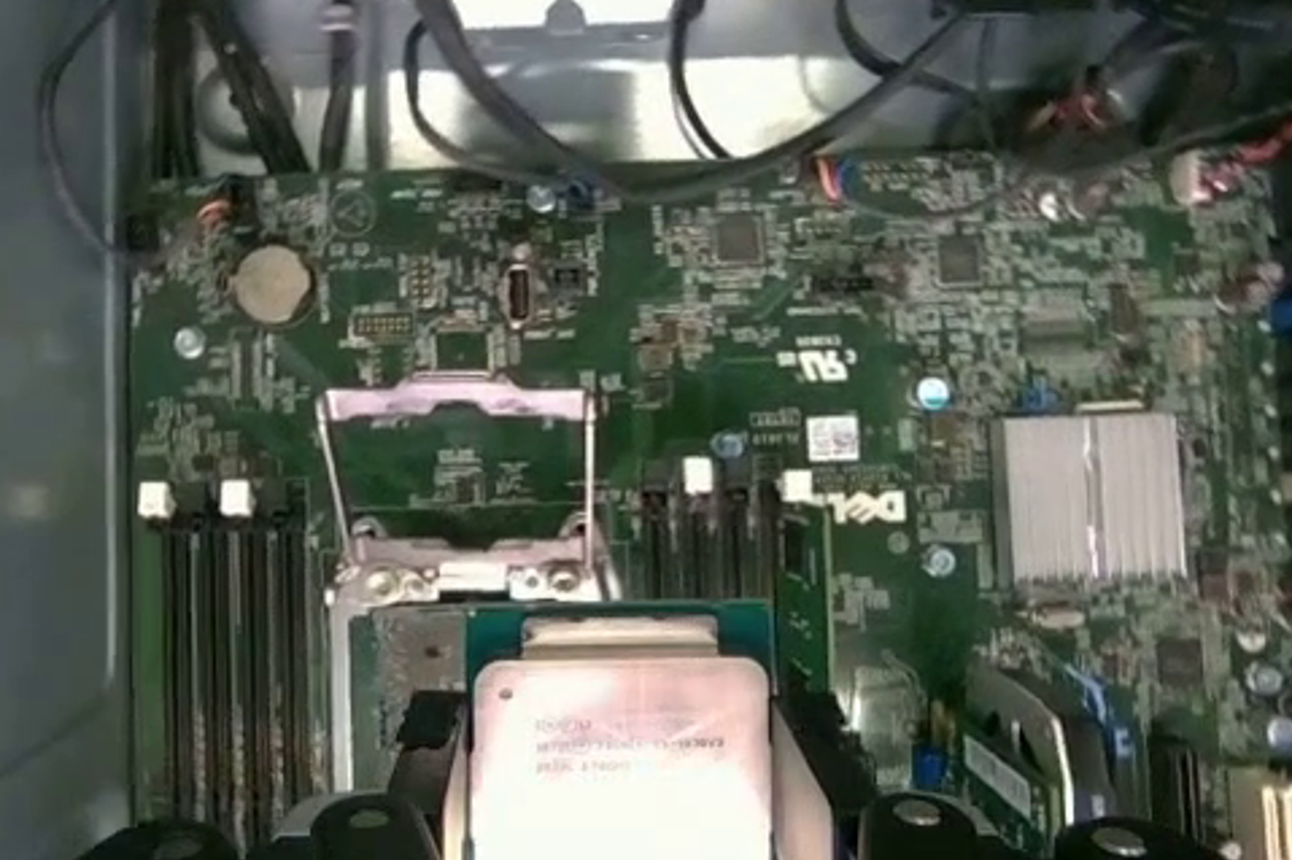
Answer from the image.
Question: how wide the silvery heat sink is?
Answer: Roughly 4 cm.

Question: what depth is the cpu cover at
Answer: Approximately 28 cm.

